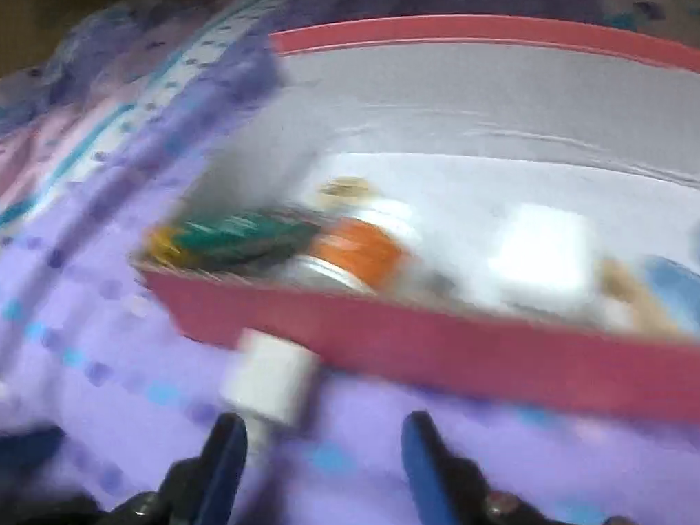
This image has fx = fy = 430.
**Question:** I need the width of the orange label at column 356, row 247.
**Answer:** It measures about 2.8 cm.

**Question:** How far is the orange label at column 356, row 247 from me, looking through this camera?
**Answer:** The camera is 14.4 cm from the orange label at column 356, row 247.

